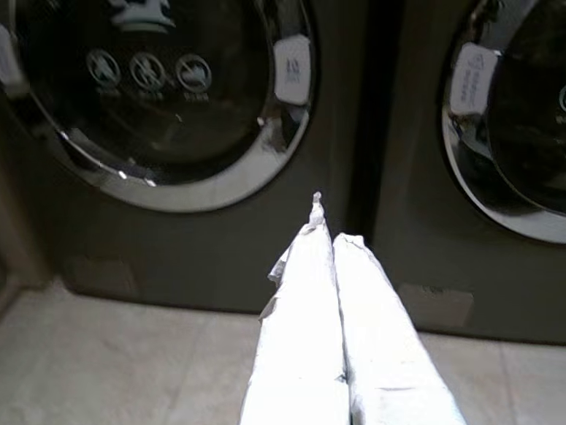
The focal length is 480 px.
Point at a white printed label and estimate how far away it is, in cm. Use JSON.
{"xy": [477, 62], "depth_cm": 68.4}
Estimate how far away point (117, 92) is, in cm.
80.3
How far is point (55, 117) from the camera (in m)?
0.838
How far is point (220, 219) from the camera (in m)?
0.945
